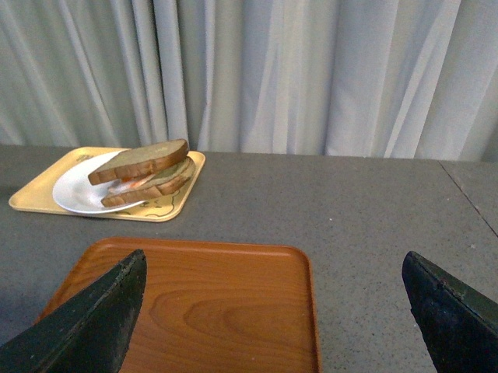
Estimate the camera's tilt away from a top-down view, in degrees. 57
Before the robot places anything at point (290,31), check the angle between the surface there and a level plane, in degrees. 87
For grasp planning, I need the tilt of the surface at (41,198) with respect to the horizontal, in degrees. 1
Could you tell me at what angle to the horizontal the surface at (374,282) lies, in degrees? 0
